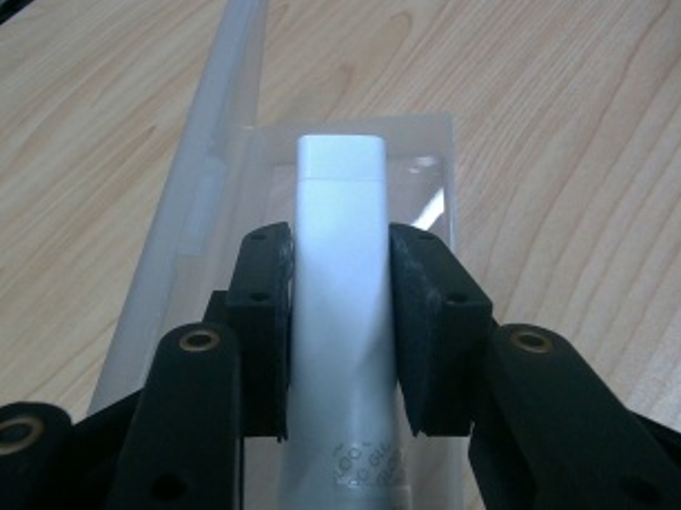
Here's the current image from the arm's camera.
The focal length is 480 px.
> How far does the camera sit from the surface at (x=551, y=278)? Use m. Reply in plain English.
The surface at (x=551, y=278) sits about 0.152m away.
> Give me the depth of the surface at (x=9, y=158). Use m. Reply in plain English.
0.226m from the camera.
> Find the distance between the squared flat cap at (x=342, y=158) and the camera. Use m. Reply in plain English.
Estimated at 0.113m.
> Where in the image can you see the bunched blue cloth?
I don't see the bunched blue cloth anywhere in the frame.
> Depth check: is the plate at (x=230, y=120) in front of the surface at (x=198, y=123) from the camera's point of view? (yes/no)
This image doesn't seem to have a plate in it.
